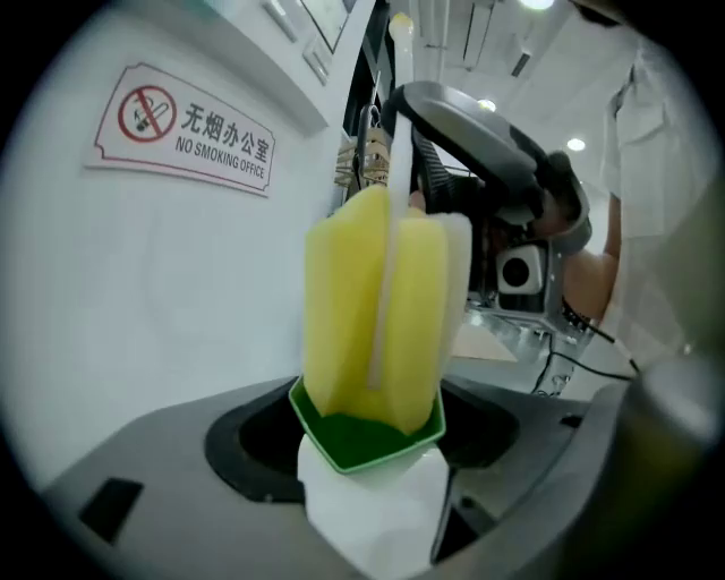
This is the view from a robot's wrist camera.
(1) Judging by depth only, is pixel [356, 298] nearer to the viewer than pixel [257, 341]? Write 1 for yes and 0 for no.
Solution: 1
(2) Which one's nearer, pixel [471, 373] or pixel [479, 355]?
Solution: Pixel [471, 373].
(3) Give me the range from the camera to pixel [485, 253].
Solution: 5 in.
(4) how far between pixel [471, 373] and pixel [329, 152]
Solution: 75 in.
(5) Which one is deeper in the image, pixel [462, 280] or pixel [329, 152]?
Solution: Pixel [329, 152].
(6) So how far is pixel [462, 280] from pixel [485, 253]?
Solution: 4 in.
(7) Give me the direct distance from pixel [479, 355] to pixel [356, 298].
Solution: 88 in.
